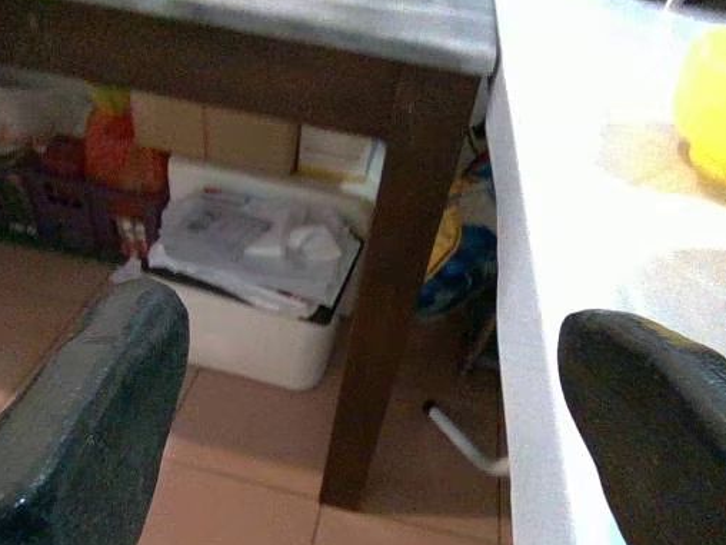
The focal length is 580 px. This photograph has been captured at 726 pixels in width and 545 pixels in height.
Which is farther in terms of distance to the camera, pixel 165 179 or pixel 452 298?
pixel 165 179

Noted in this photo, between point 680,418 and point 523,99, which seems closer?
point 680,418

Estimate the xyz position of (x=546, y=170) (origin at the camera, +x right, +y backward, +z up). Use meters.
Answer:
(0.085, -0.274, 0.047)

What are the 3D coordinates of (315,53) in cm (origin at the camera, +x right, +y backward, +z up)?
(-3.7, -44.4, 16.6)

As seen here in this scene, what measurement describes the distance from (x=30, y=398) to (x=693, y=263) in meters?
0.226

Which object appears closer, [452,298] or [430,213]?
[430,213]

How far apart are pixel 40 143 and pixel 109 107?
0.677ft

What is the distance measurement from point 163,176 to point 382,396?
66.1cm

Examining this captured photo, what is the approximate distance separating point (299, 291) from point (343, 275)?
0.257 feet

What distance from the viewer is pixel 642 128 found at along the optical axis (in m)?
0.327

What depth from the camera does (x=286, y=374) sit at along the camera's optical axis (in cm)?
100.7

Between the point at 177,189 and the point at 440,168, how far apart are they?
0.690 meters

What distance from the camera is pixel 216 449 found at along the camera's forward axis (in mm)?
924

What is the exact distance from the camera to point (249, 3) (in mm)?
426

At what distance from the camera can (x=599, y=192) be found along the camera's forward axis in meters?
0.260

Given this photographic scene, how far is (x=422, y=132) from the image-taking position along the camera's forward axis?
47.9 centimetres

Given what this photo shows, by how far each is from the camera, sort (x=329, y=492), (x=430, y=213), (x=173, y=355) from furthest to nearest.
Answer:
(x=329, y=492), (x=430, y=213), (x=173, y=355)

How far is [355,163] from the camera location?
1.049 meters

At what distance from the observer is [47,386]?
0.065m

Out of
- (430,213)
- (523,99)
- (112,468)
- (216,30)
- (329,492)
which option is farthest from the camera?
(329,492)

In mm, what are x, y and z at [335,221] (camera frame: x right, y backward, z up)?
(-47, -978, 85)

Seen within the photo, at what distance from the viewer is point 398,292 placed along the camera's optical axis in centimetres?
59.2

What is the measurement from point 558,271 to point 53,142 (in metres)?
1.191
